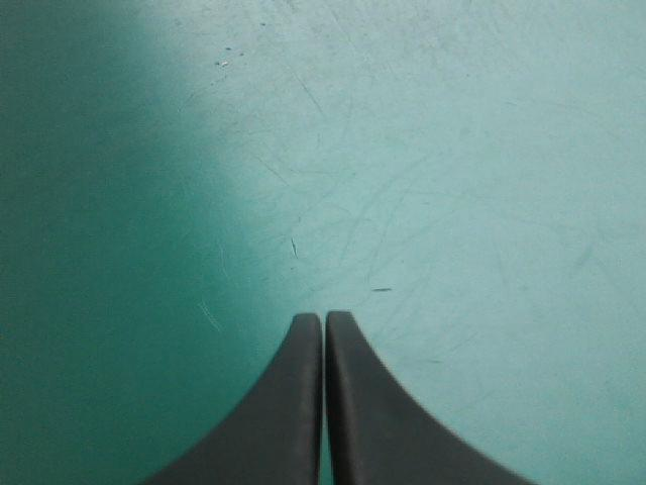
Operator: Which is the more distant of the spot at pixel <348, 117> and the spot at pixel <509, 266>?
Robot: the spot at pixel <348, 117>
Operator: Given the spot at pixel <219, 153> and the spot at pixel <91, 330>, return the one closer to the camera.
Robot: the spot at pixel <91, 330>
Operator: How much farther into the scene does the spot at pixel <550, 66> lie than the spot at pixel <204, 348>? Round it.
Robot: 6cm
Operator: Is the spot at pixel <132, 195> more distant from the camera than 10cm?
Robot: yes
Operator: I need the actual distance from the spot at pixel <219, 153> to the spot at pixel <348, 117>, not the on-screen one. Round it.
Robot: 8cm
